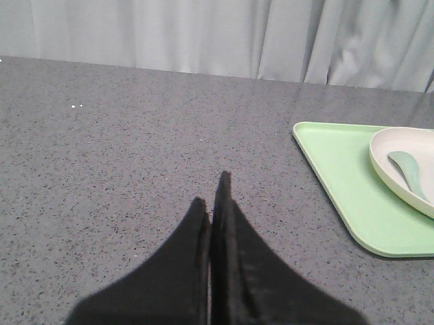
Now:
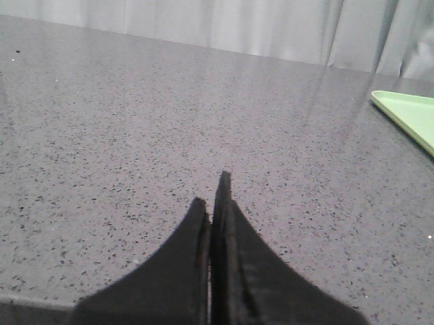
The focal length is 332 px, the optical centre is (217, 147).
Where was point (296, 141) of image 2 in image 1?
hidden
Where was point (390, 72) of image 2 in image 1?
[318, 81]
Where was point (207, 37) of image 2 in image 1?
[131, 56]
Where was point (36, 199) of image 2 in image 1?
out of view
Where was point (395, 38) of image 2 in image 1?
[320, 48]
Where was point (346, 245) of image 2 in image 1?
out of view
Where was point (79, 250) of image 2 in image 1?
out of view
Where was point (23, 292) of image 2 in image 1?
out of view
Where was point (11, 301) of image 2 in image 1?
out of view
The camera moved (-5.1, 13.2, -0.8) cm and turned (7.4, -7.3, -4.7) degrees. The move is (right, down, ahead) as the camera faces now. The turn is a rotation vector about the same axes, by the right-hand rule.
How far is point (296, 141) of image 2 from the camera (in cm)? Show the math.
In image 1: hidden, so can't triangulate
Estimated depth ≈ 35.6 cm
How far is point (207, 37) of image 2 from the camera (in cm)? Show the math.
In image 1: (131, 56)
Lens distortion: small
With the camera's turn undone = (131, 56) rotated by (-7.4, 7.3, 4.7) degrees = (182, 98)
Parallax in y = 98 - 37 = 61 px
Pixels from centre = 98 - 147 = -49 px
Depth = (focal length * move down - pixels from centre * move ahead) / parallax = (332 * 13.2 - (-49) * (-0.8)) / 61 = (4382.4 - 39.2) / 61 = 4343.2 / 61 = 71.2 cm
